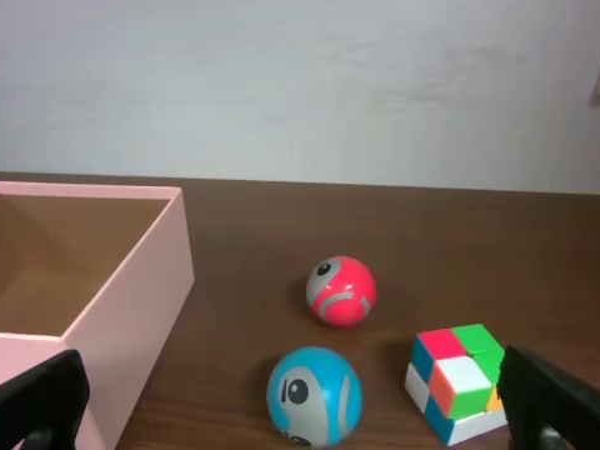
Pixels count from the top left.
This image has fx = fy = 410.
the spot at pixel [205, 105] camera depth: 595 mm.
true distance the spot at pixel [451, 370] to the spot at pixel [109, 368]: 210 mm.
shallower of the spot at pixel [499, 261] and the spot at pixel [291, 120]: The spot at pixel [499, 261].
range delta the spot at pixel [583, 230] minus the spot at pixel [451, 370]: 263 mm.
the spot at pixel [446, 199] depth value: 591 mm.
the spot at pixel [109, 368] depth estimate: 239 mm.
